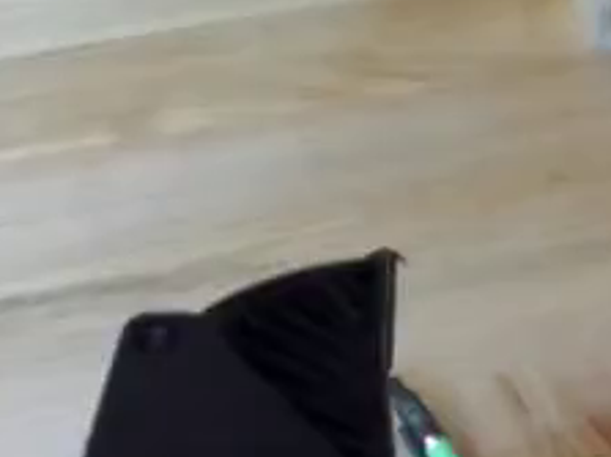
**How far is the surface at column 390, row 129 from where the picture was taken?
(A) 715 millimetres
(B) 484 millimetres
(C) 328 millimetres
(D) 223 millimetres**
B

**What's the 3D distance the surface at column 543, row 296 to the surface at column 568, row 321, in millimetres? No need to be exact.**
16 millimetres.

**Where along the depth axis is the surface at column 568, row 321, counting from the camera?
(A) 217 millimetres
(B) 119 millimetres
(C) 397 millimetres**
C

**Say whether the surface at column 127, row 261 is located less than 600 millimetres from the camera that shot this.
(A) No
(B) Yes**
B

